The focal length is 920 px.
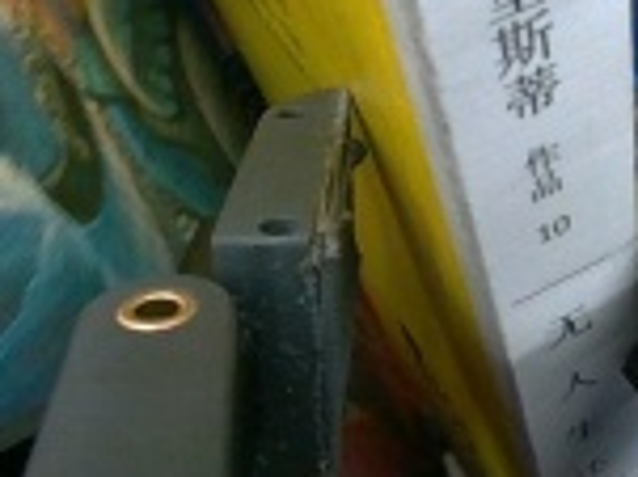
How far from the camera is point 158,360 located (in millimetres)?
69

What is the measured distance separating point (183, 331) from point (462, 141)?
27mm

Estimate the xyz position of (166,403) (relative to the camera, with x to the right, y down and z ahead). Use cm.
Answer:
(-1.0, 1.1, 6.5)

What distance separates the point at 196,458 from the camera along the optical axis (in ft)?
0.196

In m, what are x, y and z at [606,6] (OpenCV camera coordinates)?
(0.023, -0.019, 0.070)

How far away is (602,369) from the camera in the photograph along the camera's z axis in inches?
3.94

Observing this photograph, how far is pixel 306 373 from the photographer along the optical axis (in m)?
0.082

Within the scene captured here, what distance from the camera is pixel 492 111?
73 mm

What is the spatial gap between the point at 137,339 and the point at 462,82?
0.032m

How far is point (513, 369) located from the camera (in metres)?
0.096

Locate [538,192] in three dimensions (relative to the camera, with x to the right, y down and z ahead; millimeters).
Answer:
(20, -4, 81)

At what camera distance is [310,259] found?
7.9 cm

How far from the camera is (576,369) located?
0.323 ft

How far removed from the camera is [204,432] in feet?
0.203
